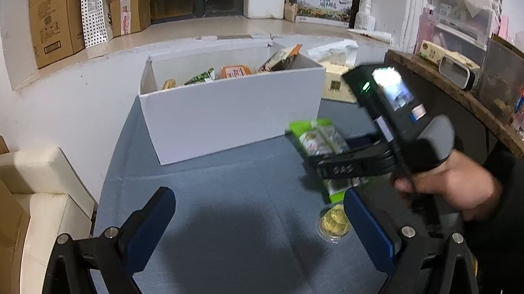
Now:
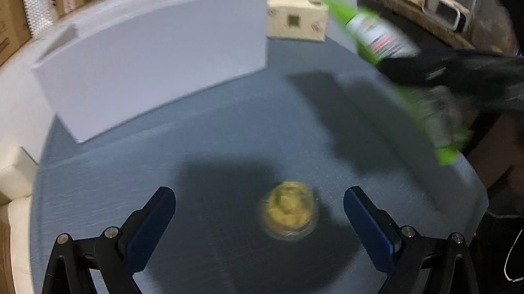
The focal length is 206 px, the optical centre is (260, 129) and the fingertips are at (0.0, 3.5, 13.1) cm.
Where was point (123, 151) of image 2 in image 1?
[208, 178]
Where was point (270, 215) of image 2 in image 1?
[324, 226]
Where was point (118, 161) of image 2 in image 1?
[205, 185]
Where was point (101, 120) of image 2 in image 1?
[187, 151]
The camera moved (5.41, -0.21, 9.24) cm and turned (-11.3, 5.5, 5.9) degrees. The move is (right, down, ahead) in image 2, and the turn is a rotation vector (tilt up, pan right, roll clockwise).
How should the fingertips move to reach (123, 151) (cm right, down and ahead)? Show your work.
In image 1: (208, 178)
Lens distortion: too large to triangulate
Estimated depth ≈ 18.5 cm
Right of the camera ≈ -14.8 cm
Down from the camera ≈ 2.4 cm
Offset = (right, down, depth) − fingertips = (-14.8, 2.4, 18.5) − (0.0, 3.5, 13.1) = (-14.8, -1.1, 5.4) cm
Between the fingers? no
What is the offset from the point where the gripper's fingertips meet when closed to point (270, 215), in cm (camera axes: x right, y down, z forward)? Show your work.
In image 1: (324, 226)
Lens distortion: too large to triangulate
Estimated depth ≈ 14.6 cm
Right of the camera ≈ 0.8 cm
Down from the camera ≈ 6.5 cm
Offset = (right, down, depth) − fingertips = (0.8, 6.5, 14.6) − (0.0, 3.5, 13.1) = (0.8, 3.0, 1.5) cm
Between the fingers? no
